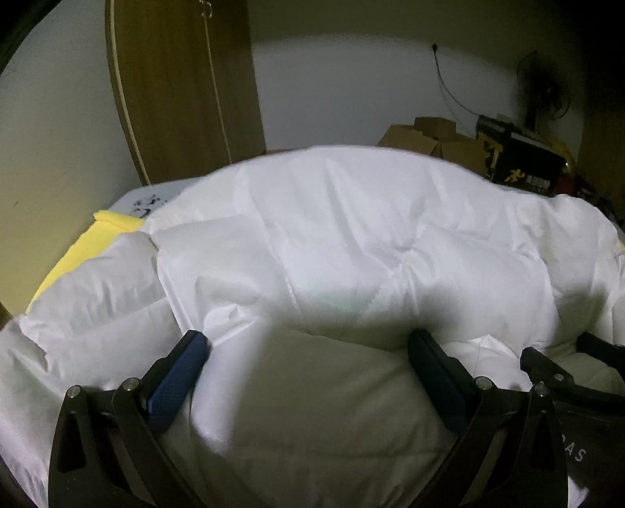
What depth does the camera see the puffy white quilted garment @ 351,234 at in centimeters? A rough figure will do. Roughly 13 centimetres
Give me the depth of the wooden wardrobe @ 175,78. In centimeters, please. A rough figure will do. Roughly 56 centimetres
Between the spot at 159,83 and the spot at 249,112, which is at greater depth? The spot at 249,112
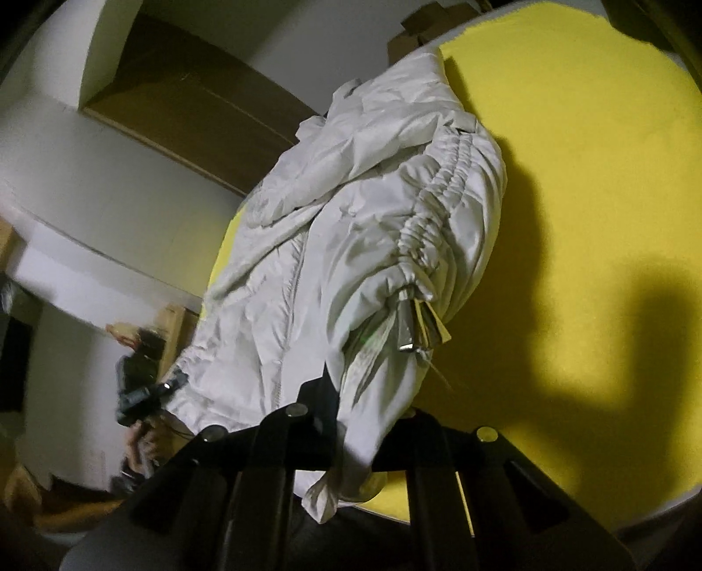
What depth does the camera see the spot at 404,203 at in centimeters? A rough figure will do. Roughly 12 centimetres
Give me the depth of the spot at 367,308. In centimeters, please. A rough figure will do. Roughly 9 centimetres
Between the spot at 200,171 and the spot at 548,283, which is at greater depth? The spot at 200,171
